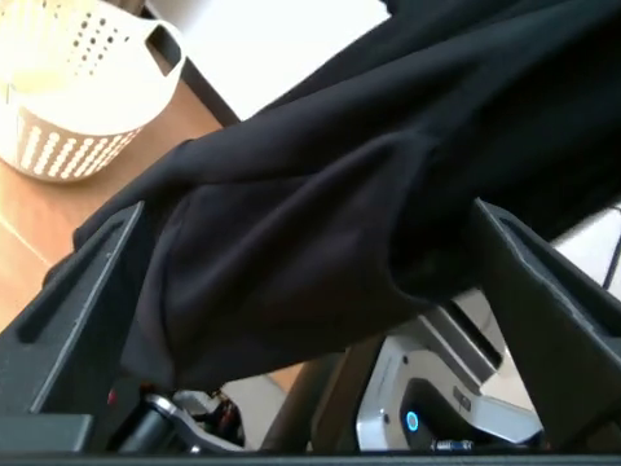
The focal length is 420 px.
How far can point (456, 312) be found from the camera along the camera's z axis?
0.475 m

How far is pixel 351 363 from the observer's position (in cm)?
40.3

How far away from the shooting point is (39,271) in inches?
37.83

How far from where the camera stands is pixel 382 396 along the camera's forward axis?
366mm

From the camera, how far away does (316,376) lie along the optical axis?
448mm

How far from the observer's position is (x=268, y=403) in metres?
0.984

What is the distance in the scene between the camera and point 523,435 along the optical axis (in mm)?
396

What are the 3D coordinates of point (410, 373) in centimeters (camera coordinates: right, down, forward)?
(9.3, 13.1, 40.0)

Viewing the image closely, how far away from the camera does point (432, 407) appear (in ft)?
1.336

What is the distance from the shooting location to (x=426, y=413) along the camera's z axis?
407mm
